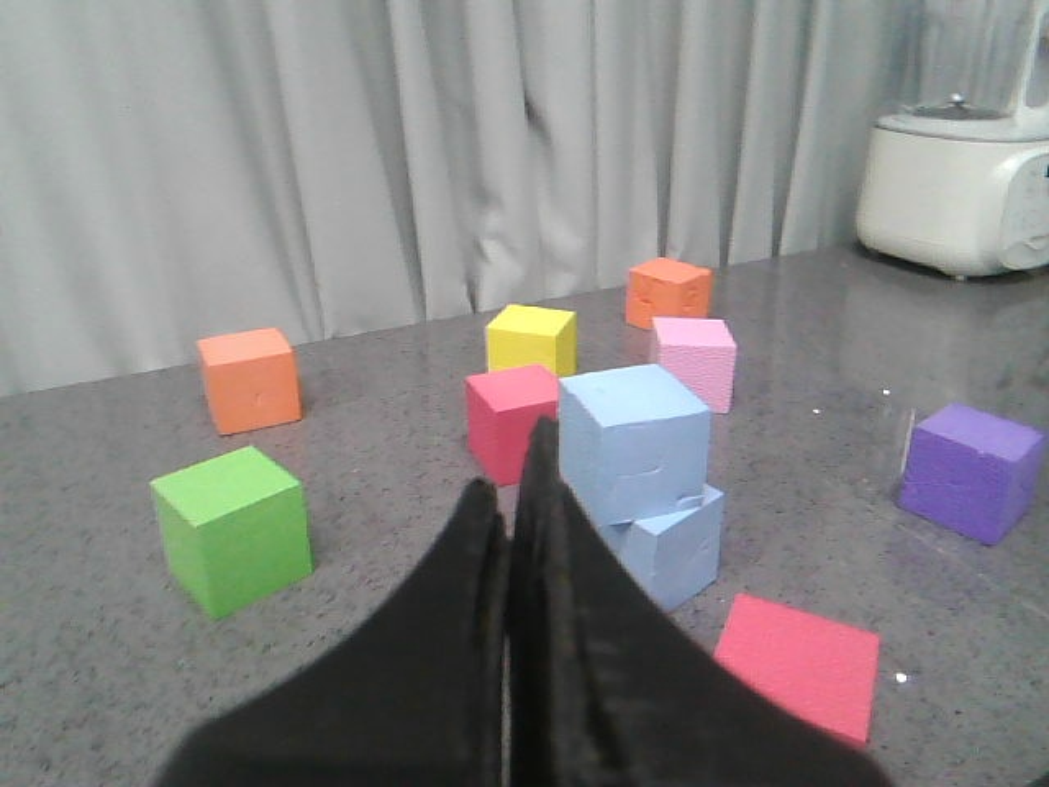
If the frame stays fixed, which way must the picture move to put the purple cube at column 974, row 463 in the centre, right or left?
Left.
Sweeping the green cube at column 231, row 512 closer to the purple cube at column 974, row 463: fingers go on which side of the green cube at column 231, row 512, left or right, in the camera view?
Left.
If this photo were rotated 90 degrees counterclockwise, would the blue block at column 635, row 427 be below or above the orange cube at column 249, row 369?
Above.
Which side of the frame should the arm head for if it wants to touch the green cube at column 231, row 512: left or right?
Left.
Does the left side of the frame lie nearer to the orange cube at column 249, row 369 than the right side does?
Yes.
